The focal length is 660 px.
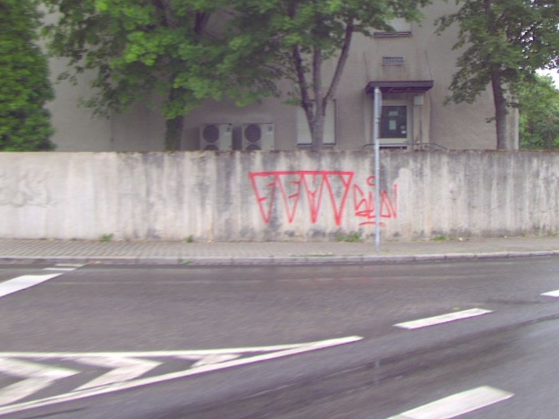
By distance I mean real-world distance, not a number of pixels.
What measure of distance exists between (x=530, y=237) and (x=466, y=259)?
12.9 feet

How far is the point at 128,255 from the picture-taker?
11782mm

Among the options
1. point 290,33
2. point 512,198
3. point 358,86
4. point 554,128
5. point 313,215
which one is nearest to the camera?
point 290,33

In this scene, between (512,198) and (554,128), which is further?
(554,128)

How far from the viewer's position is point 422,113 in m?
22.0

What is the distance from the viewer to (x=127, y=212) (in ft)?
45.8

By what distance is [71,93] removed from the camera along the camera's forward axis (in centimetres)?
2245

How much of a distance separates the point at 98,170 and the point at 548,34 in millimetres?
11283

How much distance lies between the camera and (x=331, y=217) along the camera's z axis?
14.5 metres

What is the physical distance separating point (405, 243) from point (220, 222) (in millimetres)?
4079

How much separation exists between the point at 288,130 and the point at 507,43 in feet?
25.3

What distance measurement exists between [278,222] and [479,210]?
505cm

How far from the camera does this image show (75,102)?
22.5 m

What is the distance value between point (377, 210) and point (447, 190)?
300 cm

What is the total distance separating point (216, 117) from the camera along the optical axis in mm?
22306

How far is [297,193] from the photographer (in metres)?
14.3

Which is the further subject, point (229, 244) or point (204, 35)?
point (204, 35)

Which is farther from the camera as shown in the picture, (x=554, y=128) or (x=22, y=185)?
(x=554, y=128)

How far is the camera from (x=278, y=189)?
14.3 m

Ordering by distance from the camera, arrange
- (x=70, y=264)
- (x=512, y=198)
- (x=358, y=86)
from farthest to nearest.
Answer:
(x=358, y=86) > (x=512, y=198) > (x=70, y=264)

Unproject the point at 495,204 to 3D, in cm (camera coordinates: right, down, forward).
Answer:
(526, -13, 1594)

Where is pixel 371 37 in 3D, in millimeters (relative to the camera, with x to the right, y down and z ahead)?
(3114, -5599, 21925)

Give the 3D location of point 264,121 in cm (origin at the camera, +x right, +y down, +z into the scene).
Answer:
(-48, -281, 2172)
